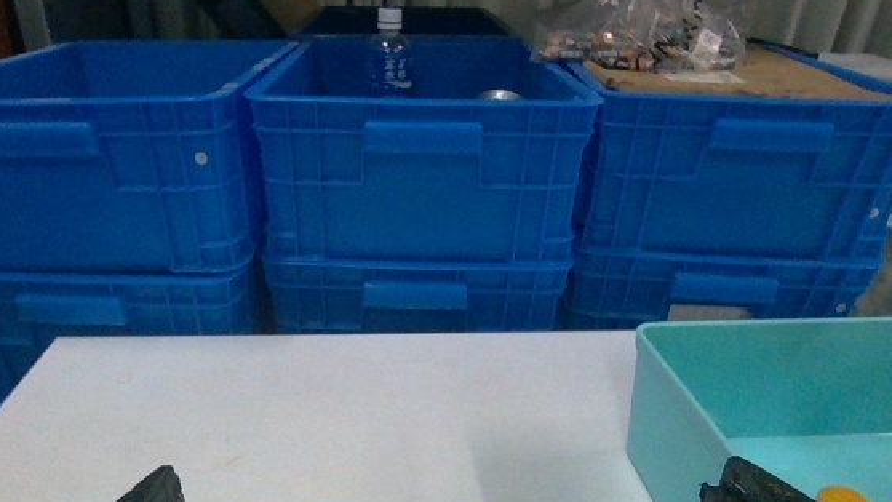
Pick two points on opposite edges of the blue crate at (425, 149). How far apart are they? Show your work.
Actual span ≈ 28.4 cm
Endpoints: (262, 149), (582, 149)
Span in the image = 582 - 262 = 320 px
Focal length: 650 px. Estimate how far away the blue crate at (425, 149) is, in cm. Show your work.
Depth = focal length * actual span / span in the image = 650 * 28.4 / 320 = 57.7 cm
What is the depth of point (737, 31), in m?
0.822
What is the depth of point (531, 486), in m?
0.436
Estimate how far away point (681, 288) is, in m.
0.660
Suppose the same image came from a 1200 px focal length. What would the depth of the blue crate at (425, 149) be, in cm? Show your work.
Depth = focal length * actual span / span in the image = 1200 * 28.4 / 320 = 106.5 cm
